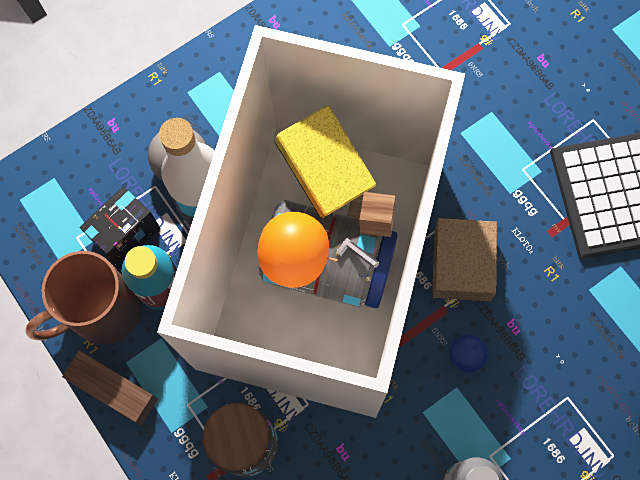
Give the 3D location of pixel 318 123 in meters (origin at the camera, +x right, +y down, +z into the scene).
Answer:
(-0.001, -0.114, 0.893)

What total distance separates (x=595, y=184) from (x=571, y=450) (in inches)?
11.50

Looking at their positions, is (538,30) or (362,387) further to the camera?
(538,30)

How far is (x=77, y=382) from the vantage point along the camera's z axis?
0.95 m

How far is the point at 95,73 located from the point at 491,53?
4.019 ft

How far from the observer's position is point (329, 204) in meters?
0.89

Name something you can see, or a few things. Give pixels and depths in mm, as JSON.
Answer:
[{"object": "cube", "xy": [377, 214], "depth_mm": 885}, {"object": "hex key", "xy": [357, 251], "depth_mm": 894}]

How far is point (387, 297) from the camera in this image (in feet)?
3.29

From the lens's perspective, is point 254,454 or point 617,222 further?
point 617,222

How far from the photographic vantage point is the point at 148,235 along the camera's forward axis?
1.02 m

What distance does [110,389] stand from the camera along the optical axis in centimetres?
94.9

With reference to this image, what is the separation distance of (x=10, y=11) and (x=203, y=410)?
1472mm

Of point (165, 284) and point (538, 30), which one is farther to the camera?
point (538, 30)

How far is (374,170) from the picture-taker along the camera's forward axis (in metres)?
1.04

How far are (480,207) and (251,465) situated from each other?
391 mm

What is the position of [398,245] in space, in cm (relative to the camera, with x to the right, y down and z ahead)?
(8.7, 0.6, 101.9)

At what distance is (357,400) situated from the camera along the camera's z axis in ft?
2.83

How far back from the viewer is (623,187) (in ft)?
3.35
